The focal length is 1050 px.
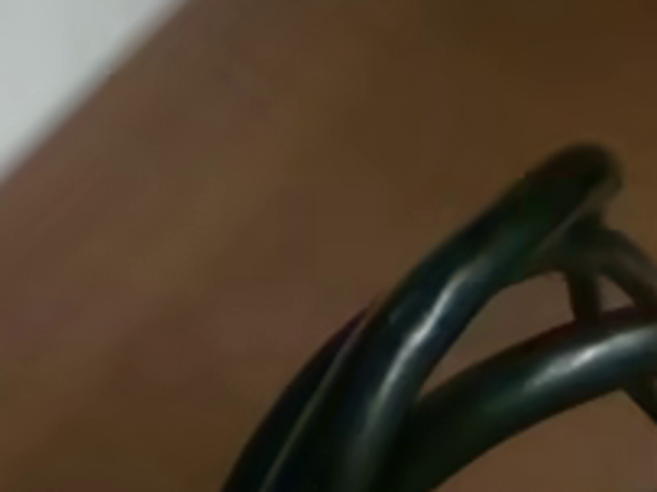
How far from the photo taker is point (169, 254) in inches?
22.46

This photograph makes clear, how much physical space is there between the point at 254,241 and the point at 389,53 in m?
0.158

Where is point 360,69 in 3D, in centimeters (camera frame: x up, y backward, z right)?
(10.6, -64.0, 1.8)

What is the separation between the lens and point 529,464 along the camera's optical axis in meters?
0.474

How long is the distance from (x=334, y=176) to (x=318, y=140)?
29 millimetres

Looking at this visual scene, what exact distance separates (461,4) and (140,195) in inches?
9.22

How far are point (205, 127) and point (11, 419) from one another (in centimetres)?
21.1

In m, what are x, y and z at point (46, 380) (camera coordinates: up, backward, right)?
(-0.069, -0.530, -0.146)

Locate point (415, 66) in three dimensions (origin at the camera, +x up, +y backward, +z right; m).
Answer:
(0.107, -0.636, 0.050)

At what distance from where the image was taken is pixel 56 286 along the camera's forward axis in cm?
56.5

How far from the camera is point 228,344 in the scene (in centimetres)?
53.0

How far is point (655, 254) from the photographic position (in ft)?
1.753

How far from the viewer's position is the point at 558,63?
0.623 meters

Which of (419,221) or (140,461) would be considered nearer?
(140,461)

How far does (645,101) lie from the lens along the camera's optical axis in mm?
597

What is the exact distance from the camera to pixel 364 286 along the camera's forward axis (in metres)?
0.542

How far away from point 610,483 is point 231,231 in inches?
9.17

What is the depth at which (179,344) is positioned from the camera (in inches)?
21.01
